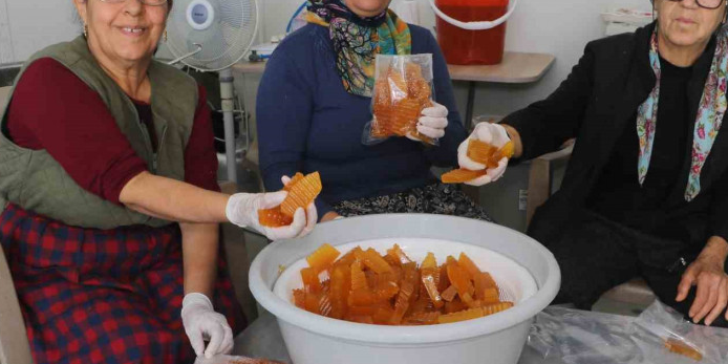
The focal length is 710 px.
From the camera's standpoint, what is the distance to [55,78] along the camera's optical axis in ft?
4.79

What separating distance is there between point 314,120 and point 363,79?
0.18 metres

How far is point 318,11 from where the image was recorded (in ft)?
6.76

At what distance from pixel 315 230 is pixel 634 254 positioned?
3.41 feet

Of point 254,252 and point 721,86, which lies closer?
point 721,86

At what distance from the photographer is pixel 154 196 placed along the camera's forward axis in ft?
4.36

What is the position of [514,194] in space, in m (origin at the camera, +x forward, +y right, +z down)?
(3.19, 0.68, 0.06)

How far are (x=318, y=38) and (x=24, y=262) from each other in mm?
956

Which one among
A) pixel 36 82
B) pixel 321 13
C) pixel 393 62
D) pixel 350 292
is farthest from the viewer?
pixel 321 13

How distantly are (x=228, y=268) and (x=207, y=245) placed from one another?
0.56ft

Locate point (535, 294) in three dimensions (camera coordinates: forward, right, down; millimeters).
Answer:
(1041, 253, 166)

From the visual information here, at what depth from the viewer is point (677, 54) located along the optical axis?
1875 mm

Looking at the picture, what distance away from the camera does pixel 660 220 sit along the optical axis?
1944 mm

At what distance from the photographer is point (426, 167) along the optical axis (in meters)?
2.21

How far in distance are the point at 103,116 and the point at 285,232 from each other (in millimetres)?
499

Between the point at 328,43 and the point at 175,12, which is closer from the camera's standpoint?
the point at 328,43

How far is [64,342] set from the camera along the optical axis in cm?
147

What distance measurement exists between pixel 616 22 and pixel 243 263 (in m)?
1.92

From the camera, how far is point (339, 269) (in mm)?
1172

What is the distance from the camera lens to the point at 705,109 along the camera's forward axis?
1817mm

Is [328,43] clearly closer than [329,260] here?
No

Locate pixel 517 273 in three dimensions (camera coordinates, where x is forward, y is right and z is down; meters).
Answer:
(1.23, 0.27, 0.16)

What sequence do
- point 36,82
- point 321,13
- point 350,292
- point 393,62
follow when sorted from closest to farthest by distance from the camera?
point 350,292
point 36,82
point 393,62
point 321,13
